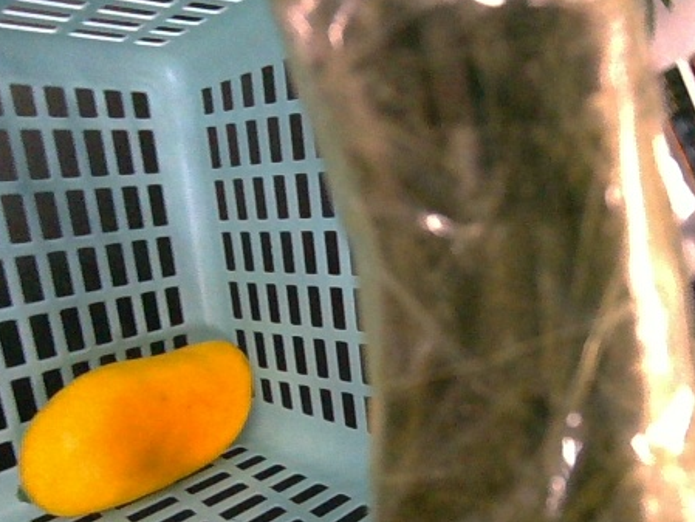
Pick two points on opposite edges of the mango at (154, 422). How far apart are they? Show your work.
Real size ~ 11.2 cm
Opposite edges: (18, 465), (252, 392)
Size in pixels = sqrt((252 - 18)**2 + (465 - 392)**2) = 245 px
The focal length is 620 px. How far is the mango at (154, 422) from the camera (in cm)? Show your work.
Distance from the camera = focal length * real size / size in pixels = 620 * 11.2 / 245 = 28.3 cm
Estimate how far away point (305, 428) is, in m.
0.339
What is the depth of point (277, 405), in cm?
34.9
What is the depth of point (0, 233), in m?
0.274
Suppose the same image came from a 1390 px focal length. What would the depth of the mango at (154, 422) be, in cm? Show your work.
Distance from the camera = focal length * real size / size in pixels = 1390 * 11.2 / 245 = 63.5 cm
